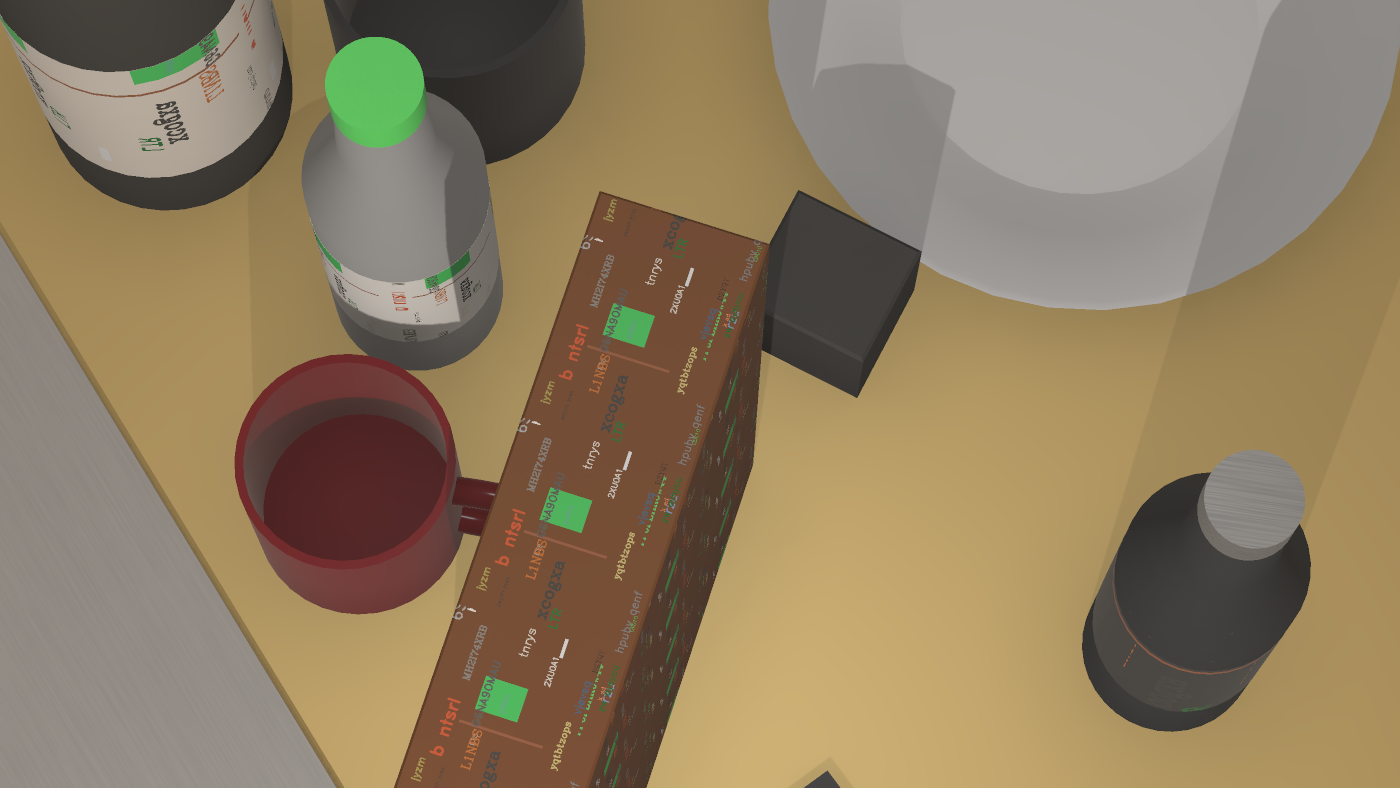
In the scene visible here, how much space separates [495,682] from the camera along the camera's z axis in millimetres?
1208

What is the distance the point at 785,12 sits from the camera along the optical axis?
1529 mm

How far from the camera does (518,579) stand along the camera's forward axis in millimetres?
1215

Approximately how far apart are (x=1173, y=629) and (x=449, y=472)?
25.1 cm

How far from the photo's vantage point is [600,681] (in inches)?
47.57

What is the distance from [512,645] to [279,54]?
35.2 cm

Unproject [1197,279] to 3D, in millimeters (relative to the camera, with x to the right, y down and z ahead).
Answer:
(174, -40, 1505)

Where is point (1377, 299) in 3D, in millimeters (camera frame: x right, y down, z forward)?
(241, -34, 1526)

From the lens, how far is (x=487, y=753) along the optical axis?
3.947 ft

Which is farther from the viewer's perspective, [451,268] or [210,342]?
[210,342]

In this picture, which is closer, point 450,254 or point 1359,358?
point 450,254

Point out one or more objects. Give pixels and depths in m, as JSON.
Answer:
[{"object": "bottle", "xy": [402, 211], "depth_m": 1.362}]

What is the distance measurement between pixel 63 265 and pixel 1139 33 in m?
0.394

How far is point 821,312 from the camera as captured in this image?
147.0 cm

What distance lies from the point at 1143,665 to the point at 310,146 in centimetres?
31.9

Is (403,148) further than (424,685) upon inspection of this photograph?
No

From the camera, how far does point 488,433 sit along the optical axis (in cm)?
151.3

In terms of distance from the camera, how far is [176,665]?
7.444 ft
